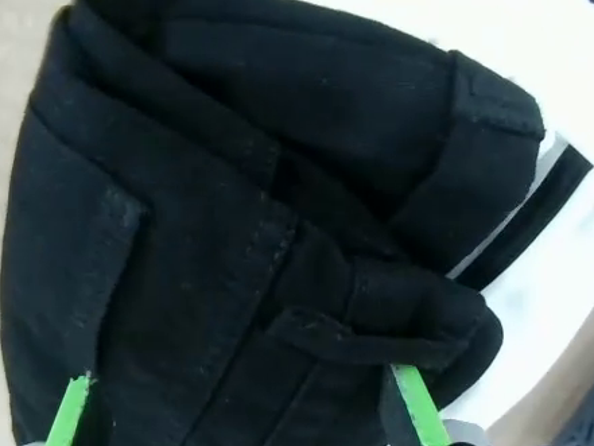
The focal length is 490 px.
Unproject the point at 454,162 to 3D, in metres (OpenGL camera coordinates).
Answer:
(0.040, 0.016, -0.120)

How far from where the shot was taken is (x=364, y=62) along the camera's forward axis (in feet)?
0.378

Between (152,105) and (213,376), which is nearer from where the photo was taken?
(152,105)

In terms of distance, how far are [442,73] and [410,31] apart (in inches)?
0.66

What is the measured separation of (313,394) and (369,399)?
0.019 m

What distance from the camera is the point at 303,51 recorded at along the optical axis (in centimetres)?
11.6

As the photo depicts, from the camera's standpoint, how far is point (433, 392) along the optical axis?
150 mm

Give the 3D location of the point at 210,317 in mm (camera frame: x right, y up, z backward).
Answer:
(-23, -25, -127)

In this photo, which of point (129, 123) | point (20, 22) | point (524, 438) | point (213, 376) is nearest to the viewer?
point (129, 123)

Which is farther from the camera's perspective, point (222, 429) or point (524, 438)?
point (524, 438)

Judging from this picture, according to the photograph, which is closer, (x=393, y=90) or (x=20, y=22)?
(x=393, y=90)

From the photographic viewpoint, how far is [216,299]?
0.125 m

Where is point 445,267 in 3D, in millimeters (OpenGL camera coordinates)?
(43, -13, -139)

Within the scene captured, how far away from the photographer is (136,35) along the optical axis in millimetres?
117

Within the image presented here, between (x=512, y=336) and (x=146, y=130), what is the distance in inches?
5.39

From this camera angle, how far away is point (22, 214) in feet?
0.430

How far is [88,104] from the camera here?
0.111m

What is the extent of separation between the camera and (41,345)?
151 mm

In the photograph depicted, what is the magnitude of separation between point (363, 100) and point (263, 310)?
0.058 metres

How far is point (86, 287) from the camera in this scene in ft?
0.426

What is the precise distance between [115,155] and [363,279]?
2.72 inches

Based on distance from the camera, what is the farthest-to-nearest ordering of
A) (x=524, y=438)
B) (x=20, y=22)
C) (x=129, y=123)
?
(x=524, y=438), (x=20, y=22), (x=129, y=123)

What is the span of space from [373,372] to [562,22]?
0.115 m
